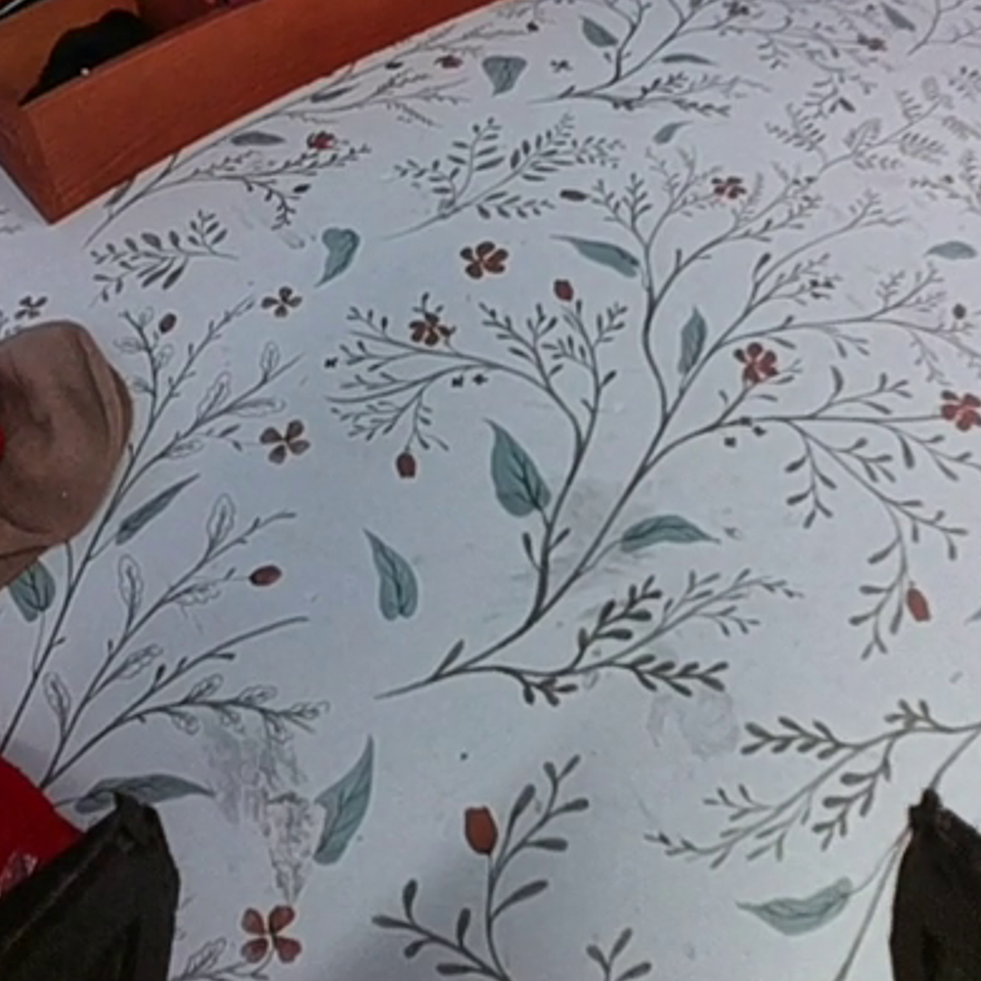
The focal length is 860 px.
Operator: How far must the arm move sideways so the gripper is aligned with the wooden tray at [222, 61] in cm? Roughly is fine.
Robot: Left 12 centimeters.
Operator: how far is the wooden tray at [222, 61] in front of gripper along the direction its pointing
[cm] Roughly is fine.
Robot: 27 centimeters.
Operator: In the eye-in-hand camera, how far vertically is the wooden tray at [222, 61] from the gripper's approach line in cm? Roughly is fine.
Robot: Up 9 centimeters.
